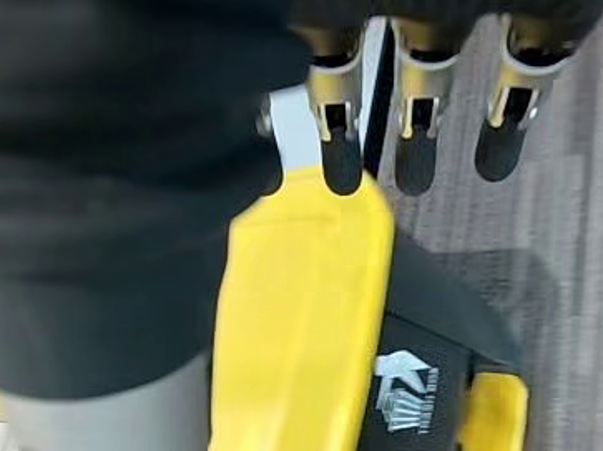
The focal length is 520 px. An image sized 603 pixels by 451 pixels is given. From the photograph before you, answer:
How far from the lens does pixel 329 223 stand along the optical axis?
35.8cm

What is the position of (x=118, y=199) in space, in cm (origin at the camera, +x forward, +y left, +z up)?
(5.7, 2.0, 0.3)

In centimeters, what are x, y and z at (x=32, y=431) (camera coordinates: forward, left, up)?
(6.8, 3.6, -2.8)

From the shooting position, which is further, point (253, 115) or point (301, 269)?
point (301, 269)

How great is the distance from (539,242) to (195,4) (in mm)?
703

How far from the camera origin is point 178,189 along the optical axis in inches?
2.40

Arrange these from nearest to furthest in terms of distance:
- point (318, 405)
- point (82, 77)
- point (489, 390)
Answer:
1. point (82, 77)
2. point (318, 405)
3. point (489, 390)

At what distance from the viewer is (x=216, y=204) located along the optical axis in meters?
0.066

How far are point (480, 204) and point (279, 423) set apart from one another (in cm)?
52.9

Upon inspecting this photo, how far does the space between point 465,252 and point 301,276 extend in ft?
1.457

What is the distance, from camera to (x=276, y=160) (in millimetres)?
76

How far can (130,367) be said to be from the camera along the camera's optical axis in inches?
2.60

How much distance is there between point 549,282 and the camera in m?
0.649

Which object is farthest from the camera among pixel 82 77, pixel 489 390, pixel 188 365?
pixel 489 390

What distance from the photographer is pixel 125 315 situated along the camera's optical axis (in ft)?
0.205

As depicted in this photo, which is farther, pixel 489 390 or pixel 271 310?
pixel 489 390

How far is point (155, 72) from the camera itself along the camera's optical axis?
0.053 metres

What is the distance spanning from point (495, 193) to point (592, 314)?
215 millimetres

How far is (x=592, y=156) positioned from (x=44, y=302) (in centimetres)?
74.8

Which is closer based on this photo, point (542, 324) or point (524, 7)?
point (524, 7)

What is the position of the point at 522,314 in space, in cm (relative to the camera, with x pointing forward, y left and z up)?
(65.3, -28.5, -11.4)

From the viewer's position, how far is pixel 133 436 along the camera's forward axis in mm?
70
